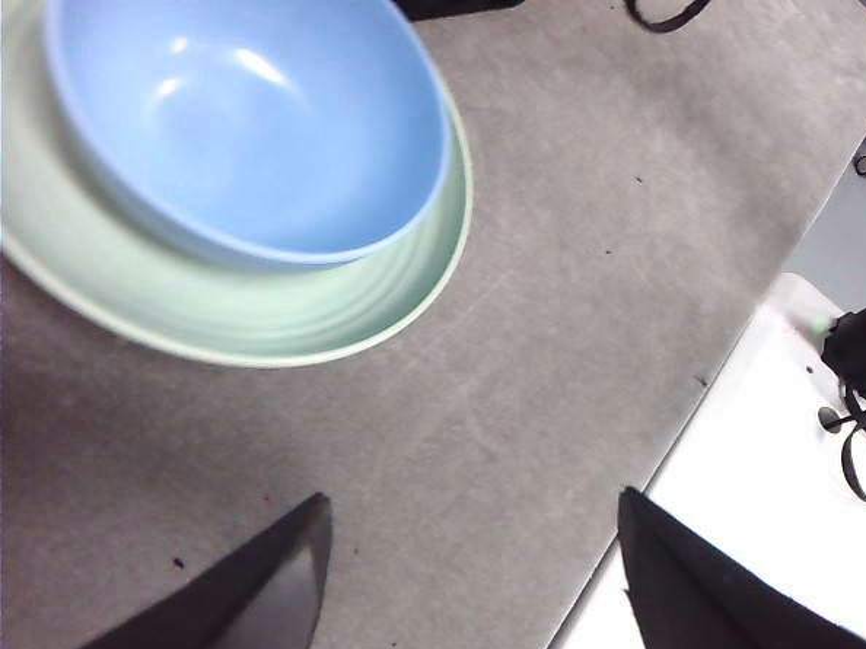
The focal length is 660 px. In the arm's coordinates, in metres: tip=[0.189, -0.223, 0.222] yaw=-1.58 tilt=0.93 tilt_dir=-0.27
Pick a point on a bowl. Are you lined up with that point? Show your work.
Bowl: at (250, 123)
Where the gripper would land if it went straight down: (331, 642)
Gap right in the image ≈ -0.072 m
Gap up in the image ≈ 0.220 m
Image right, in the arm's axes = (cos(yaw), sin(yaw)) = (cos(-1.58), sin(-1.58)) = (-0.009, -1.000)
Image up, in the arm's axes = (-sin(yaw), cos(yaw)) = (1.000, -0.009)
Move = gap right × image right + gap up × image up = -0.072 × (-0.009, -1.000) + 0.220 × (1.000, -0.009) = (0.221, 0.070) m
Target = tip + move = (0.189, -0.223) + (0.221, 0.070) = (0.410, -0.153) m
Distance to move = √(0.221² + 0.070²) = 0.232 m
Lined up (within 0.02 m)? 0.232 ≥ 0.02, so no
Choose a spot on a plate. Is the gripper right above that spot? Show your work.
Plate: at (264, 312)
Where the gripper would land if it went straight down: (331, 642)
Gap right in the image ≈ -0.050 m
Gap up in the image ≈ 0.131 m
Image right, in the arm's axes = (cos(yaw), sin(yaw)) = (cos(-1.58), sin(-1.58)) = (-0.009, -1.000)
Image up, in the arm's axes = (-sin(yaw), cos(yaw)) = (1.000, -0.009)
Move = gap right × image right + gap up × image up = -0.050 × (-0.009, -1.000) + 0.131 × (1.000, -0.009) = (0.131, 0.049) m
Target = tip + move = (0.189, -0.223) + (0.131, 0.049) = (0.320, -0.174) m
Distance to move = √(0.131² + 0.049²) = 0.140 m
Lined up (within 0.02 m)? 0.140 ≥ 0.02, so no
